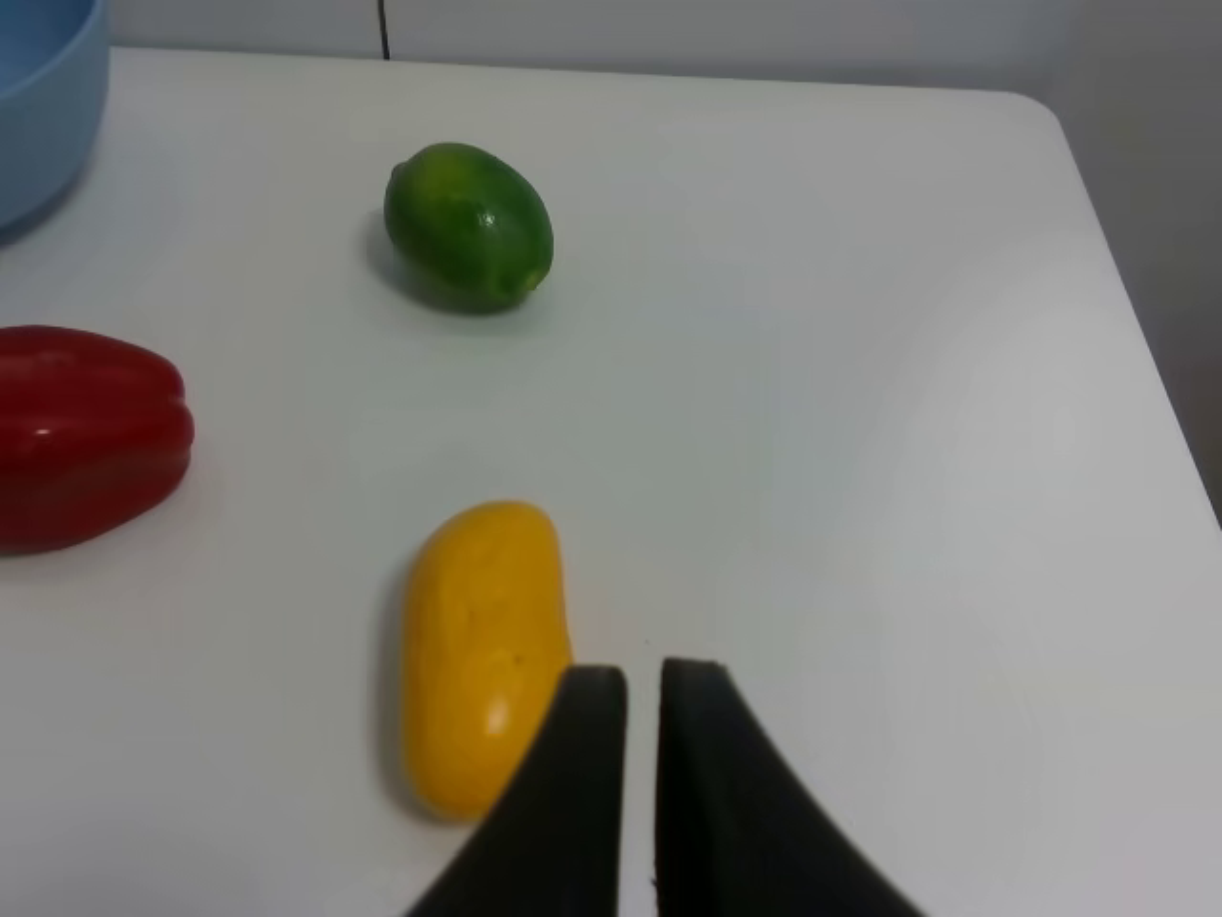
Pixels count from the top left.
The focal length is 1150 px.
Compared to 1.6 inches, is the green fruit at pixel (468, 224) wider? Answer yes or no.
yes
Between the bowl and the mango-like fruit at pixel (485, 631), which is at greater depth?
the bowl
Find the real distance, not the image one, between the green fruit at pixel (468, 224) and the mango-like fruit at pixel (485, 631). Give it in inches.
I get 8.1 inches.
